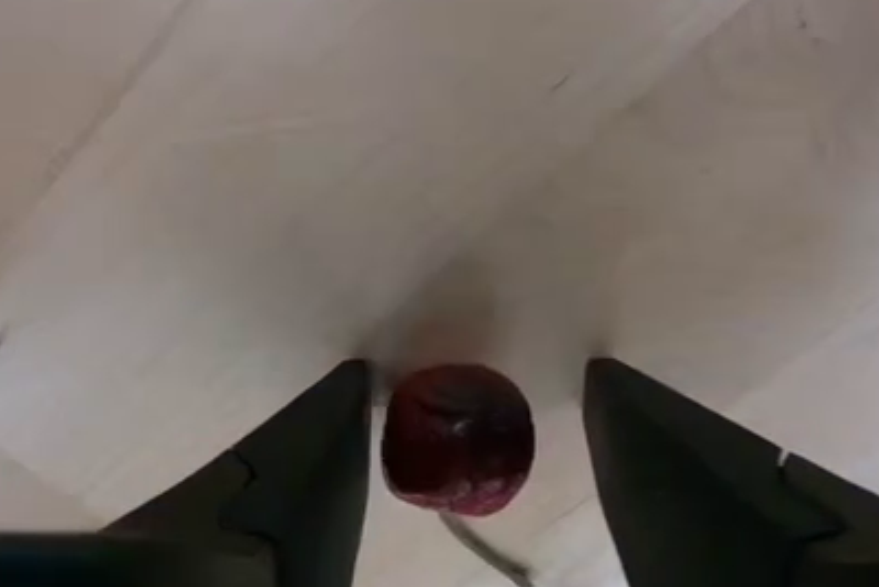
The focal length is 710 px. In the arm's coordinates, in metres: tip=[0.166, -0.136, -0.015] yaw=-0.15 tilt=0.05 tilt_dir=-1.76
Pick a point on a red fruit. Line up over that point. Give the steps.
Red fruit: pixel (458, 438)
Where the gripper would land: (460, 388)
Offset right in the picture: about -0.001 m
Offset up in the picture: about 0.001 m
Picture right, in the arm's axes = (cos(yaw), sin(yaw)) = (cos(-0.15), sin(-0.15)) = (0.989, -0.149)
Picture up, in the arm's axes = (-sin(yaw), cos(yaw)) = (0.149, 0.989)
Move = offset right * picture right + offset up * picture up = -0.001 * (0.989, -0.149) + 0.001 * (0.149, 0.989) = (-0.001, 0.001) m
Goal = tip + move = (0.166, -0.136) + (-0.001, 0.001) = (0.165, -0.135) m
Length of the move = sqrt((-0.001)^2 + 0.001^2) = 0.001 m
Lined up before the move (within 0.02 m)? 0.001 < 0.02, so yes
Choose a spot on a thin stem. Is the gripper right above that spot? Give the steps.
Thin stem: pixel (488, 555)
Where the gripper would land: (460, 388)
Offset right in the picture: about 0.006 m
Offset up in the picture: about -0.035 m
Picture right, in the arm's axes = (cos(yaw), sin(yaw)) = (cos(-0.15), sin(-0.15)) = (0.989, -0.149)
Picture up, in the arm's axes = (-sin(yaw), cos(yaw)) = (0.149, 0.989)
Move = offset right * picture right + offset up * picture up = 0.006 * (0.989, -0.149) + (-0.035) * (0.149, 0.989) = (0.001, -0.036) m
Goal = tip + move = (0.166, -0.136) + (0.001, -0.036) = (0.167, -0.172) m
Length of the move = sqrt(0.001^2 + (-0.036)^2) = 0.036 m
Lined up (within 0.02 m)? 0.036 >= 0.02, so no
